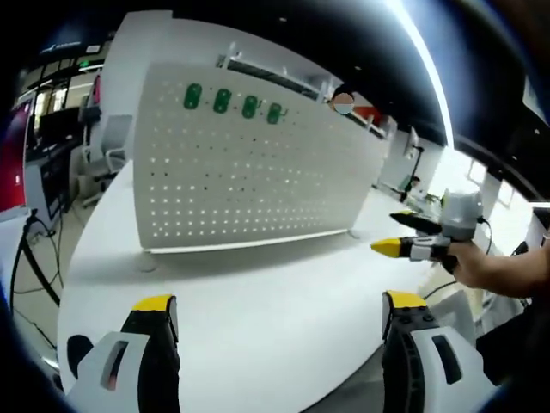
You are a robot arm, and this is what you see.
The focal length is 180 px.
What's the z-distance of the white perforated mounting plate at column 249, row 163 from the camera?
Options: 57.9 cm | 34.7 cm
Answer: 34.7 cm
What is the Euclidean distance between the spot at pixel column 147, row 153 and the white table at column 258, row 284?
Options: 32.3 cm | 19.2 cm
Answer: 32.3 cm
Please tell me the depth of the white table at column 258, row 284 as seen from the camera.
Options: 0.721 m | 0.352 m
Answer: 0.352 m
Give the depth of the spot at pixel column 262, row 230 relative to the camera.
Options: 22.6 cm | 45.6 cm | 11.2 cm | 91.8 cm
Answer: 45.6 cm
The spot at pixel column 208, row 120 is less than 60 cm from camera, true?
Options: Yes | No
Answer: Yes
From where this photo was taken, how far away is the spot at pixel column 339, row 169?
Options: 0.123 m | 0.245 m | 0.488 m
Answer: 0.488 m
